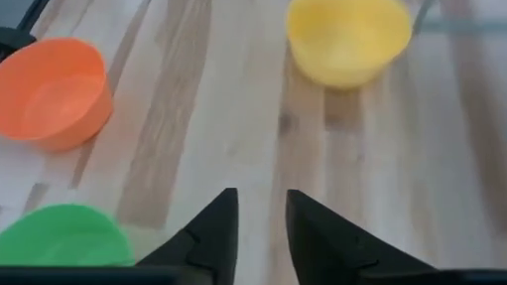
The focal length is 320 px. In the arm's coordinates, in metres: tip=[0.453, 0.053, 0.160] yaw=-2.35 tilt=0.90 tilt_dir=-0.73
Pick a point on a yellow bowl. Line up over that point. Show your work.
Yellow bowl: at (347, 16)
Spot straight below the gripper: (258, 279)
Offset right in the image ≈ 0.109 m
Offset up in the image ≈ 0.268 m
Image right, in the arm's axes = (cos(yaw), sin(yaw)) = (cos(-2.35), sin(-2.35)) = (-0.703, -0.711)
Image up, in the arm's axes = (-sin(yaw), cos(yaw)) = (0.711, -0.703)
Move = offset right × image right + offset up × image up = 0.109 × (-0.703, -0.711) + 0.268 × (0.711, -0.703) = (0.114, -0.266) m
Goal = tip + move = (0.453, 0.053) + (0.114, -0.266) = (0.567, -0.213) m
Length of the move = √(0.114² + (-0.266)²) = 0.289 m
Lined up to begin with (within 0.02 m)? 0.289 ≥ 0.02, so no
